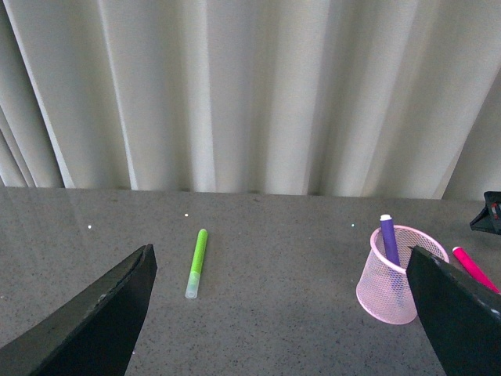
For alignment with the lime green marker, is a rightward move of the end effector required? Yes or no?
no
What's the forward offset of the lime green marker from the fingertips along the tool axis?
269 millimetres
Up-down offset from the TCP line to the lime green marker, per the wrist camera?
down 252 millimetres
